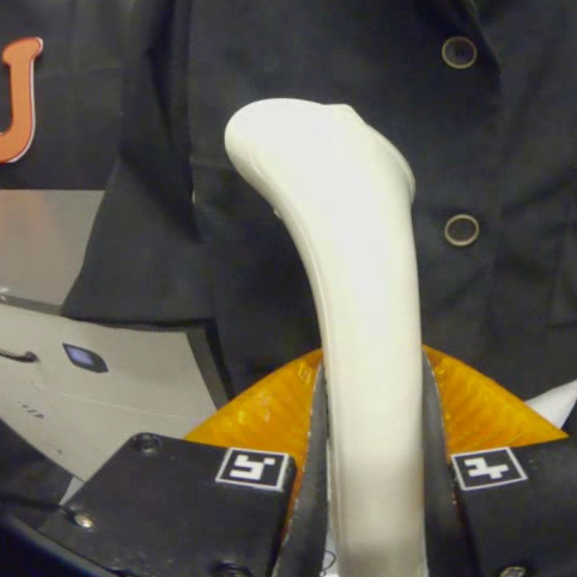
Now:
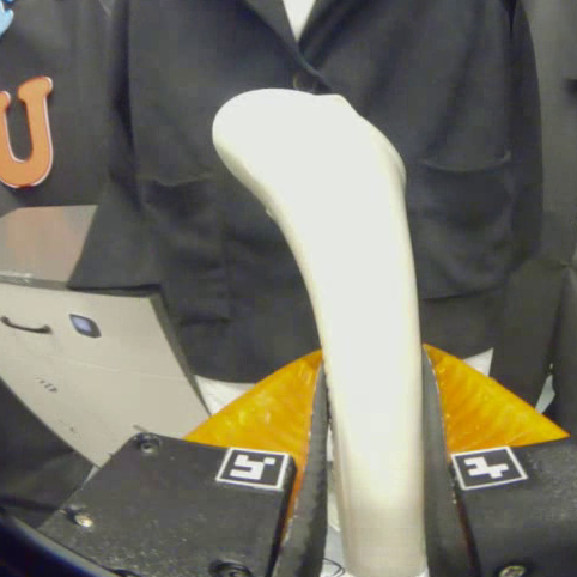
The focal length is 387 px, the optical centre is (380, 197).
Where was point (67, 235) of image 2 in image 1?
[53, 233]
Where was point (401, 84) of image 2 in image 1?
[560, 74]
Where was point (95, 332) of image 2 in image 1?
[99, 366]
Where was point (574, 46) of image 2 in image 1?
out of view
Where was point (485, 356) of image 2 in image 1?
out of view
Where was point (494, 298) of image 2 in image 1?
out of view
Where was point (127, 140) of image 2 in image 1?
[161, 107]
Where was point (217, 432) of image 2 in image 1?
on the gripper
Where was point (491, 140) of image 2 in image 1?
out of view
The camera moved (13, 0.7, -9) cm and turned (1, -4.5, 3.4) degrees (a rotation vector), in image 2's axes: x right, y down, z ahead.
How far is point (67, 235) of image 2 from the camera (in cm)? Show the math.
Same point in image 1: (53, 233)
Lens distortion: too large to triangulate
Depth by eye: about 46.1 cm
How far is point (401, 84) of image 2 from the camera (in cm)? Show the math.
Same point in image 1: (560, 74)
Lens distortion: too large to triangulate
Depth by eye: about 33.3 cm
